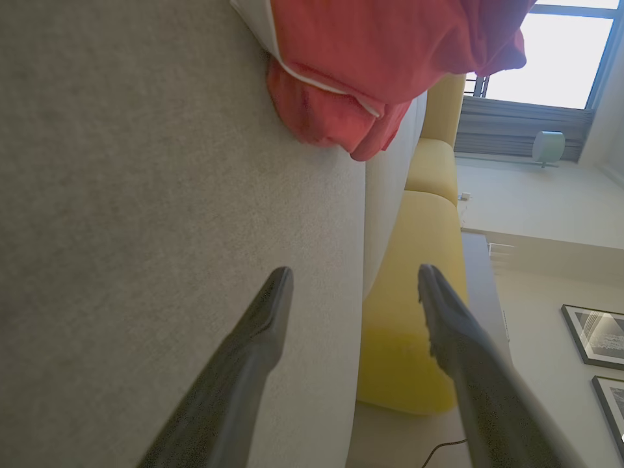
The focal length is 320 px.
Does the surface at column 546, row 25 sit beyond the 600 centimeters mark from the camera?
no
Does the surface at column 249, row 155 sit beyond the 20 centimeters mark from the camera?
no
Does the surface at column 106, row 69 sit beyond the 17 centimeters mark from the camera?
no
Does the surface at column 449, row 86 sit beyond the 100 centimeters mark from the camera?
yes
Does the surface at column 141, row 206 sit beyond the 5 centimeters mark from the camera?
yes
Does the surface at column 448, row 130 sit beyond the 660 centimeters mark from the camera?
no
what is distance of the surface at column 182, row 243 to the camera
around 12.7 centimeters
